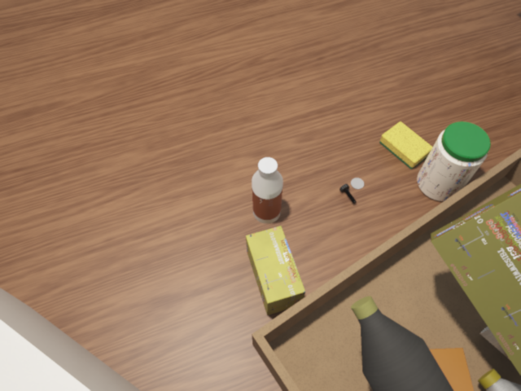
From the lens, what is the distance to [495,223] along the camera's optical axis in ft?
1.90

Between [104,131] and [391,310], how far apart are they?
0.67 m

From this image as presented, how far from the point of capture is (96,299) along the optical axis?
762 mm

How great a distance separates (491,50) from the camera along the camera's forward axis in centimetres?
106.1

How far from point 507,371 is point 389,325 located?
11.43 inches

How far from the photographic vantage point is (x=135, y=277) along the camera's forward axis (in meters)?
0.78

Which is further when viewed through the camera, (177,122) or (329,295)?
(177,122)

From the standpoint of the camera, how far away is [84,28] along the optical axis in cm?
110.4

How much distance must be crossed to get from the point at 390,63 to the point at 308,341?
2.183ft

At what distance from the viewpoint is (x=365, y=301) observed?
1.860 ft

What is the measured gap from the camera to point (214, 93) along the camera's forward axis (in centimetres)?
99.6

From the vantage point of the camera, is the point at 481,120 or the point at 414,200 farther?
the point at 481,120

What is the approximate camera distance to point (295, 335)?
0.73 metres

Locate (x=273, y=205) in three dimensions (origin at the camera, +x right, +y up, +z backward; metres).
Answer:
(0.022, -0.018, -0.777)

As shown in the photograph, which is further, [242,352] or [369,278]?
[369,278]

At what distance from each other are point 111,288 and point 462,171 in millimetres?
633

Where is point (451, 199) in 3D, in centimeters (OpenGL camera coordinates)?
(32.9, -0.6, -77.3)
